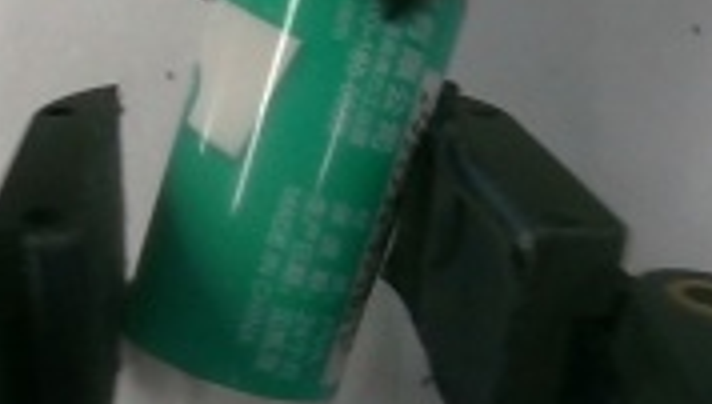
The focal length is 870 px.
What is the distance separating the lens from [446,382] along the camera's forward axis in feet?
0.280

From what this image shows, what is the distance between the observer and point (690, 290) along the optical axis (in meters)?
0.072

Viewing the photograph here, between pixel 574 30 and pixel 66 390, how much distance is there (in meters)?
0.092

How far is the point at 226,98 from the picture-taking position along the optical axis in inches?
3.11

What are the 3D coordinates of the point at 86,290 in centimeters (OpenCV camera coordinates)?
(-2.2, 0.7, 6.8)

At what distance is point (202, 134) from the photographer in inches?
3.14

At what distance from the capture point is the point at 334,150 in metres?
0.079

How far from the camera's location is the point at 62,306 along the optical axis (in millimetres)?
67

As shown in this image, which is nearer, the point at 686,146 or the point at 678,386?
the point at 678,386

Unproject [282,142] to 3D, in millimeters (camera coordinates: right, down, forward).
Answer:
(-7, -5, 78)

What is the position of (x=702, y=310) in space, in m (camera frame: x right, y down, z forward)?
(0.025, 0.008, 0.069)

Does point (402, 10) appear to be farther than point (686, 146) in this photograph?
No

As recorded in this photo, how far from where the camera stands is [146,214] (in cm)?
14.2

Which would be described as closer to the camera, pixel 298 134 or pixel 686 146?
pixel 298 134

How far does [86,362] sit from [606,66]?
88 millimetres

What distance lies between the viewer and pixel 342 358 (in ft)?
0.284

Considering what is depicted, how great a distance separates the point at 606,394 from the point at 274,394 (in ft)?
0.094

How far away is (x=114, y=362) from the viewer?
7.7 centimetres

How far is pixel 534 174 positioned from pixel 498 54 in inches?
2.27

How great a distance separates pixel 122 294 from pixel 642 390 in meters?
0.046
